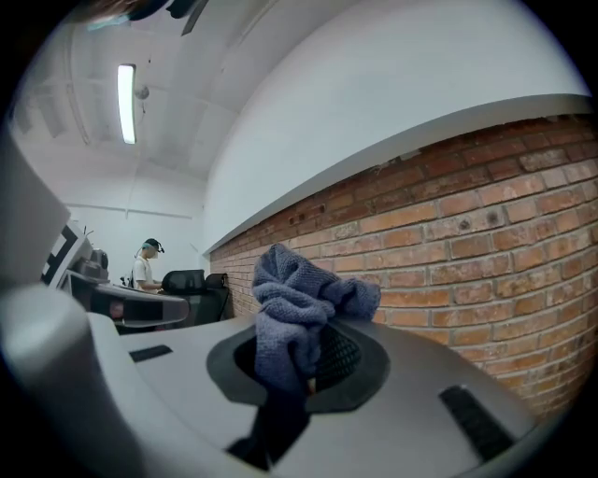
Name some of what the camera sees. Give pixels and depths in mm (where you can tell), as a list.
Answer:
- person (145, 266)
- bunched blue cloth (299, 298): 76 mm

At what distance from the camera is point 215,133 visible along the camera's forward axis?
5.552 ft

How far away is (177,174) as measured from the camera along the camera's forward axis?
2173 mm

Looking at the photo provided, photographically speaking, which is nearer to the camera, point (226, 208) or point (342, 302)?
point (342, 302)

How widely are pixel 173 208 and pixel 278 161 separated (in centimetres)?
275.9

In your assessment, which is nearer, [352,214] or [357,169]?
[357,169]

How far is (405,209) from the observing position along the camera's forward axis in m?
0.358

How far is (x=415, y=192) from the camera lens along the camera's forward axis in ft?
1.105

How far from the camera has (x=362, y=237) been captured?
1.480 ft

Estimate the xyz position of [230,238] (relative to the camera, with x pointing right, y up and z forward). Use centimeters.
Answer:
(-68.2, -0.4, 125.3)

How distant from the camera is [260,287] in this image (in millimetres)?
85

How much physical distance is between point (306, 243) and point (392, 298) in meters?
0.405

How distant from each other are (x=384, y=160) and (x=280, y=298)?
46.4 centimetres

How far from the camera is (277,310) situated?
7.3 centimetres

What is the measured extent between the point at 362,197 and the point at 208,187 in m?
2.753

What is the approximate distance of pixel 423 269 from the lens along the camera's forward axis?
12.18 inches

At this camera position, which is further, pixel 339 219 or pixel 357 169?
pixel 339 219

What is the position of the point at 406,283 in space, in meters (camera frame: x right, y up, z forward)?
(0.297, -0.129, 0.337)
